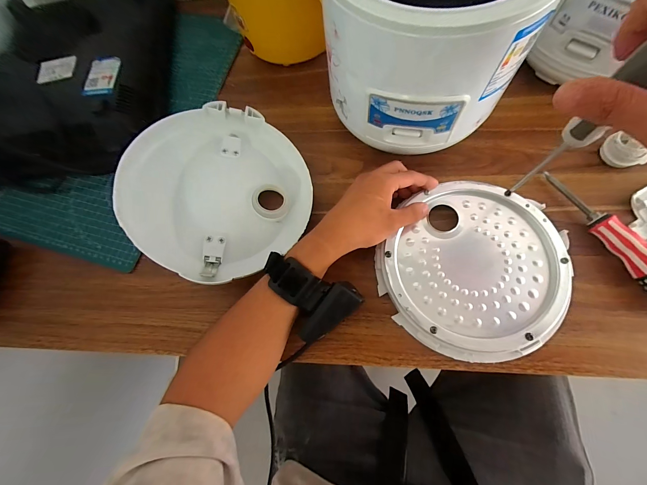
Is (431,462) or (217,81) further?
(217,81)

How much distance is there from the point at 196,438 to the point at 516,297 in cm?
32.5

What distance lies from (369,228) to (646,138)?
0.614ft

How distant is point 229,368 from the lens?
24.4 cm

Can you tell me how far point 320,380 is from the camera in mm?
436

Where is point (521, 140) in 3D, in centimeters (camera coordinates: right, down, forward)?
(25.2, -13.0, 35.9)

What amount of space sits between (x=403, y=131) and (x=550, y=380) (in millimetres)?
413

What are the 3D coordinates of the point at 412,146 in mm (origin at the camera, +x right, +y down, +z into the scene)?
(102, -109, 321)

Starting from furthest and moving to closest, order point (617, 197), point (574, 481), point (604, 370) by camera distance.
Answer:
point (574, 481) > point (617, 197) > point (604, 370)

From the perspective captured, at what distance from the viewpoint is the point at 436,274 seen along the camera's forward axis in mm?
305

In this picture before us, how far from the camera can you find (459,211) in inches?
12.69

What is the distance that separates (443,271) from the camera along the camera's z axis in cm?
30.5

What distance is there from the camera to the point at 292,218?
35.0 centimetres

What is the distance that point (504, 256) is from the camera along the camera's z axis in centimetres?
30.5

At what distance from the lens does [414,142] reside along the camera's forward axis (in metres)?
0.316

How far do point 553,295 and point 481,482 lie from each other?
0.263 metres

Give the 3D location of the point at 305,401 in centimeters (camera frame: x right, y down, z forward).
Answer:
(-2.8, 24.7, 43.8)

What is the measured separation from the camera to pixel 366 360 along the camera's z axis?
11.73 inches

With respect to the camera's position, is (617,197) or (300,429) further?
(300,429)

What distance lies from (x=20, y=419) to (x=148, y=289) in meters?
0.461

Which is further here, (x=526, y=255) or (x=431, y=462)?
(x=431, y=462)

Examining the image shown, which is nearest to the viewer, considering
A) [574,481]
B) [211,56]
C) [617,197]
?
[617,197]

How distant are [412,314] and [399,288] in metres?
0.029
